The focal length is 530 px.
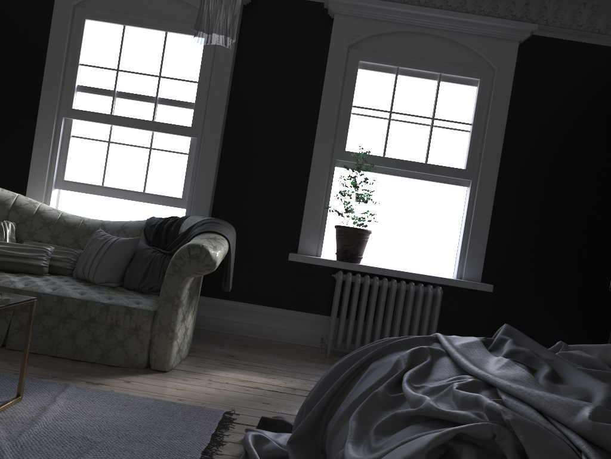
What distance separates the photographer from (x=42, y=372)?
11.0 feet

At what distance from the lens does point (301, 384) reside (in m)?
3.98

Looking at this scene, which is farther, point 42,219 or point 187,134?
point 187,134

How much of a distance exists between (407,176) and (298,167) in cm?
110

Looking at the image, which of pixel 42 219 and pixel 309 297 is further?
pixel 309 297

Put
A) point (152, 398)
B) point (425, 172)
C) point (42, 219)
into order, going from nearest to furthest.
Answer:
point (152, 398) < point (42, 219) < point (425, 172)

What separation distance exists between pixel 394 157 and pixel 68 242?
3.17 metres

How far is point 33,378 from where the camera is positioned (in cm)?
324

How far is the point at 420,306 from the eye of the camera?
5008 millimetres

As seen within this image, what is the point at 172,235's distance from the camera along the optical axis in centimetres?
456

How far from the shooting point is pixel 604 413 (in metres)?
1.46

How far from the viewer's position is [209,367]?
4058 millimetres

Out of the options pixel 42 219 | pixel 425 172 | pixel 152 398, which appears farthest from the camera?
pixel 425 172

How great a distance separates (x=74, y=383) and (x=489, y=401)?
264 cm

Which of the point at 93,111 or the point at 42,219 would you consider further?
the point at 93,111

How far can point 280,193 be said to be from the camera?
5.40 metres

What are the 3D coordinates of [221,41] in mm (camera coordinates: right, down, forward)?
(-362, -849, 2266)

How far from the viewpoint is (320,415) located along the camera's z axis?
2.62 m

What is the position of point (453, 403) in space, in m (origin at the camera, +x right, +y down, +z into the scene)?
(0.50, 0.55, 1.78)

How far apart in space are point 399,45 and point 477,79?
33.2 inches

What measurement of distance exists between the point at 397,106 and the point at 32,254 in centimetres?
360

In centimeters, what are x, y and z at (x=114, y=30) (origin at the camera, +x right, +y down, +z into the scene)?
(-191, -210, 531)

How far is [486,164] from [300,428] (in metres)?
3.62
